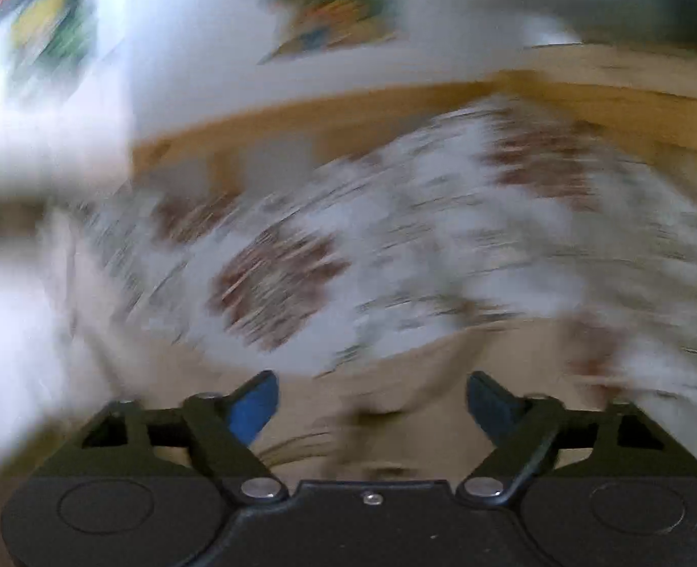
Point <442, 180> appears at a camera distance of 42.3 cm.
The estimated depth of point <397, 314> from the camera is 34.6 cm.
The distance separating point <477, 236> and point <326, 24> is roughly 48.8 cm.
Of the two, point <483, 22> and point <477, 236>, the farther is point <483, 22>.
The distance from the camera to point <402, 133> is 59.6 cm.
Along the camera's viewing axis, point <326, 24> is 56.3 cm out.
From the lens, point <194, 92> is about 59.5 cm away.
